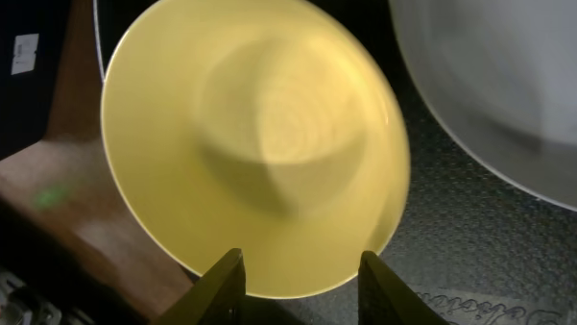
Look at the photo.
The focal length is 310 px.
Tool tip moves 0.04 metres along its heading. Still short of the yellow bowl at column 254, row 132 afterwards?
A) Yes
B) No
A
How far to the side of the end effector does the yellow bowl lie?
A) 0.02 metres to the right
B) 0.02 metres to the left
B
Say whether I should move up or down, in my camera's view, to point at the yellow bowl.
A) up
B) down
A
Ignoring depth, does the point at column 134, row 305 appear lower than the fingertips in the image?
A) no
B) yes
B
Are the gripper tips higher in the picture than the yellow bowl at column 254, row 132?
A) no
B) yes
A
